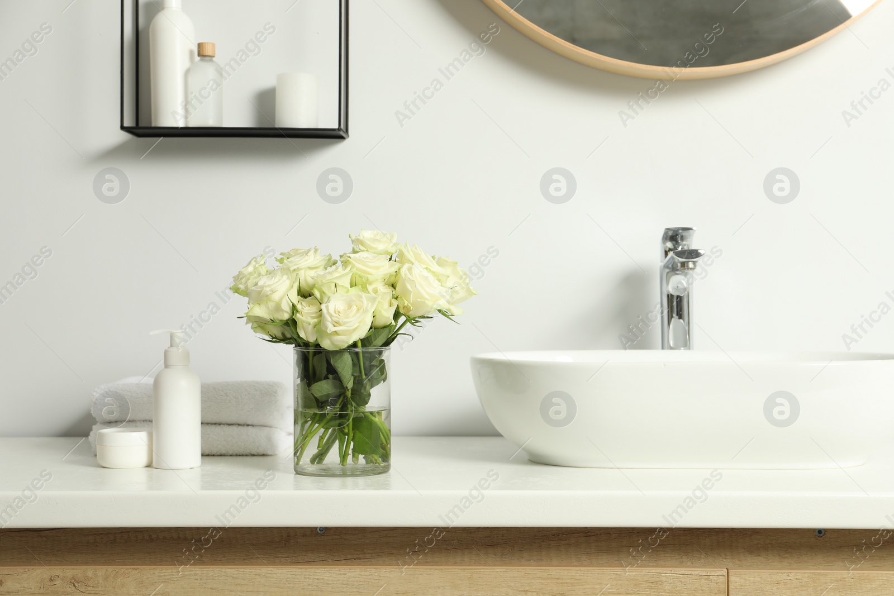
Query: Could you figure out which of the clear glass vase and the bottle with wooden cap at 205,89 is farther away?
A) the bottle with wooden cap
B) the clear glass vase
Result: A
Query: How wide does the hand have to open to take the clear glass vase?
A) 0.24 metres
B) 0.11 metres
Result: B
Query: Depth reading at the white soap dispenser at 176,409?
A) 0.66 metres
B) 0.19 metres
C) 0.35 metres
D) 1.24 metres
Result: D
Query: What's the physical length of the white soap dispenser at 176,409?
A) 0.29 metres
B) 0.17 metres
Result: B
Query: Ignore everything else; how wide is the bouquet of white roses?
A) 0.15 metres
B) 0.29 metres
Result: B
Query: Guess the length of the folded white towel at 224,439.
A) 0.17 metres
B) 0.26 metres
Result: B
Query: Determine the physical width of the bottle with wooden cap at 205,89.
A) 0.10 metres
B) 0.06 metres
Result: B
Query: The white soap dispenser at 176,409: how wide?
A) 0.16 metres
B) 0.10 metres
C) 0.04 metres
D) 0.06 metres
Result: D
